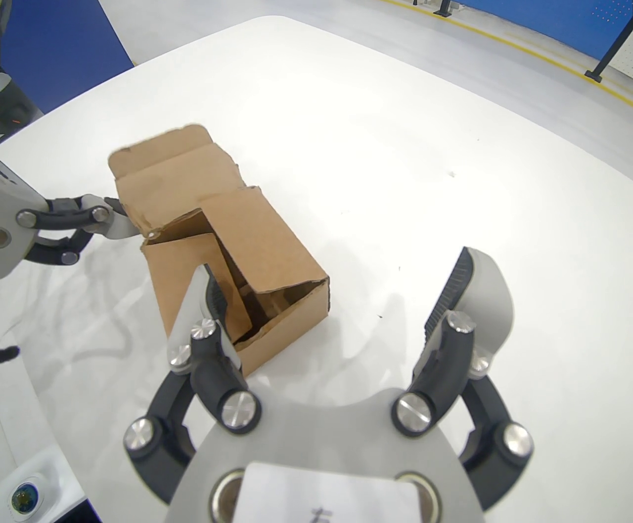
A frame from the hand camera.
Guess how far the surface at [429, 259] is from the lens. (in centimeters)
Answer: 21.9 centimeters
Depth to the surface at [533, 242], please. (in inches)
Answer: 9.1 inches
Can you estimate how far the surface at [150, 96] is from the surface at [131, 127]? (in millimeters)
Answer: 72 millimeters
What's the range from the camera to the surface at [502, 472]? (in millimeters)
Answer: 56 millimeters
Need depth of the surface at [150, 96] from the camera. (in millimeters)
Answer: 335 millimeters
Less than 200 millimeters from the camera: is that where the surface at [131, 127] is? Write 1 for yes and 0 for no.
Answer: 0
